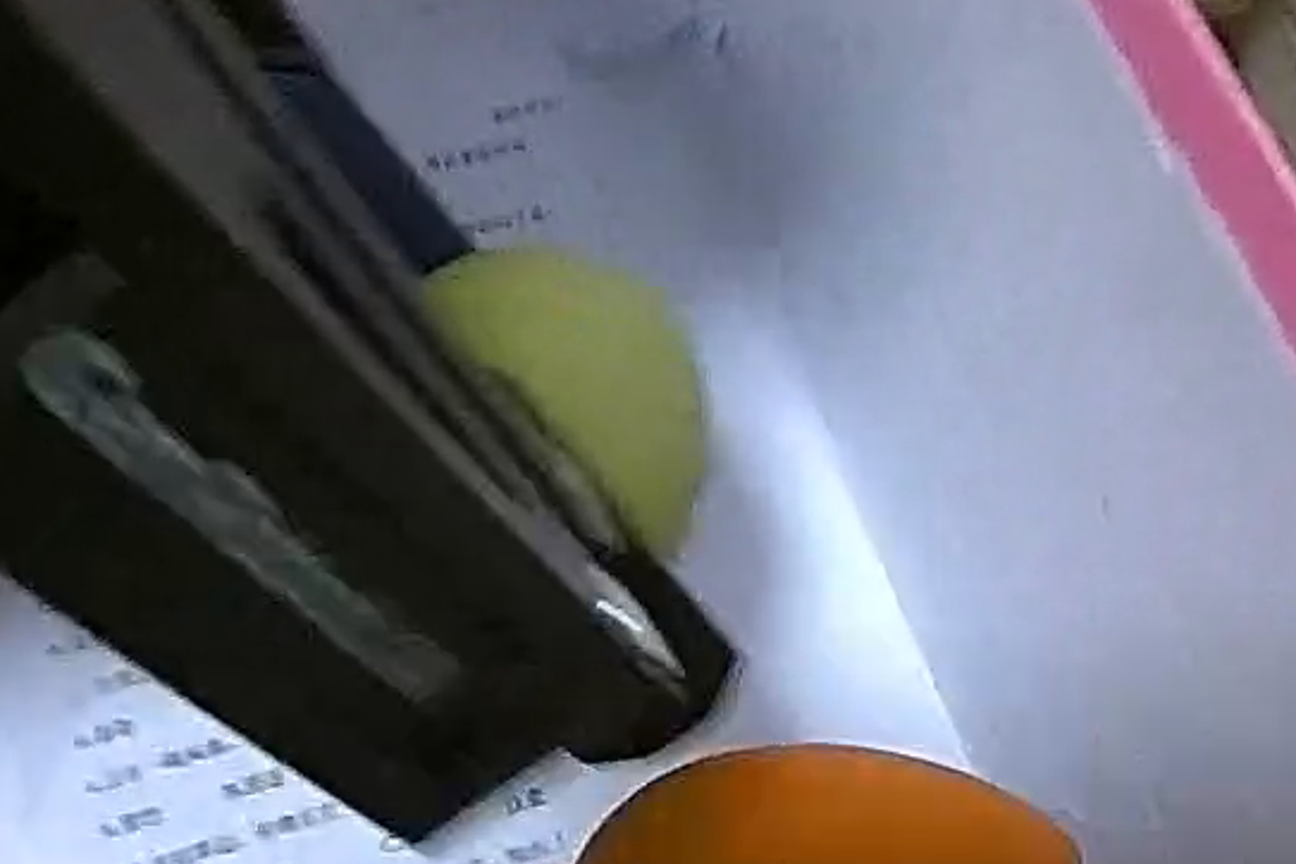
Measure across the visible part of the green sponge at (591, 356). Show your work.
Physical size ≈ 3.3 cm
Edge pixels: (491, 250), (705, 475)
Size in pixels = √((705 − 491)² + (475 − 250)²) = 311 px
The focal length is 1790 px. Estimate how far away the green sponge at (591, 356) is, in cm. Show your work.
Depth = focal length × physical size ÷ size in pixels = 1790 × 3.3 ÷ 311 = 19.0 cm
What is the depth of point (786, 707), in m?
0.245
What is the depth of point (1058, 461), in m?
0.207
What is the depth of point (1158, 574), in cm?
19.3
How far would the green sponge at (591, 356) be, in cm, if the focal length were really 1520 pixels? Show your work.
Depth = focal length × physical size ÷ size in pixels = 1520 × 3.3 ÷ 311 = 16.1 cm
